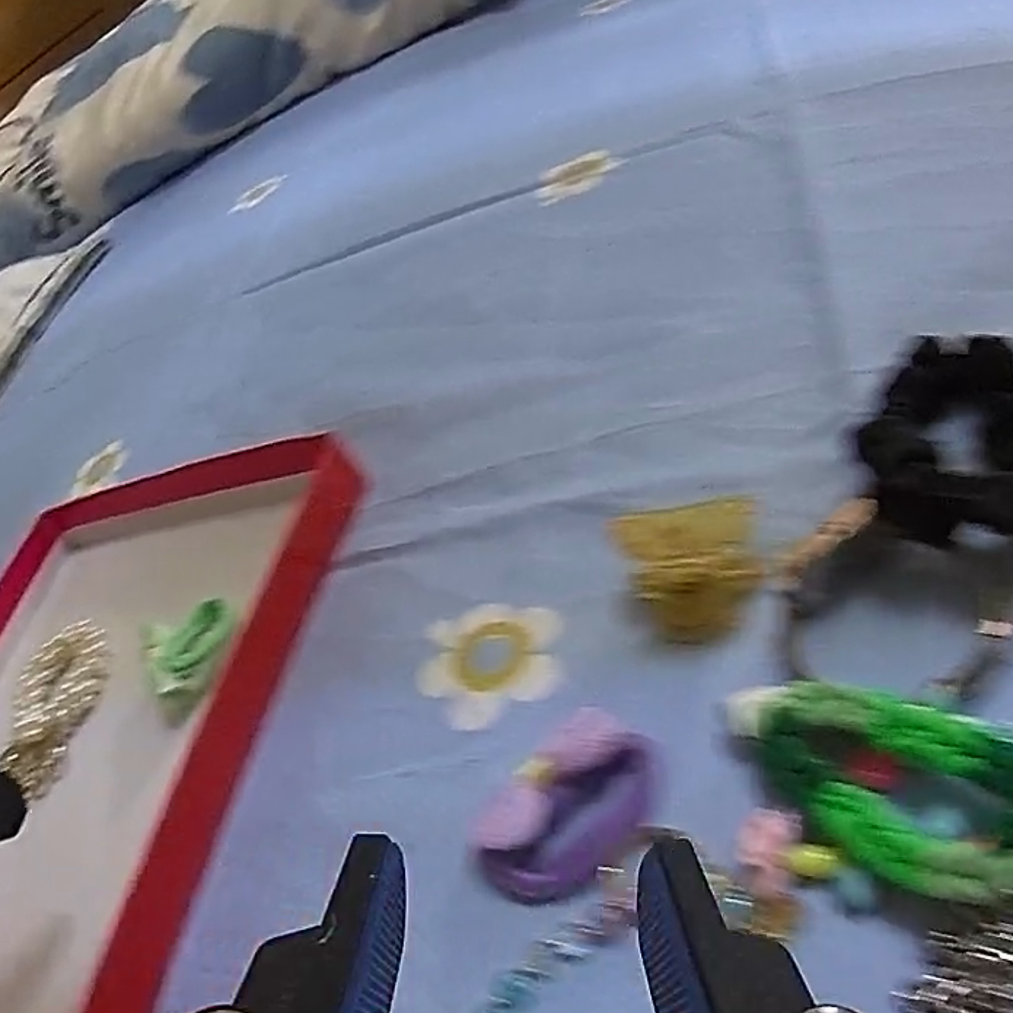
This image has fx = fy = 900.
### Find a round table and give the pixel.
Not visible.

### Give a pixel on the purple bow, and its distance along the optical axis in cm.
(569, 819), 22 cm

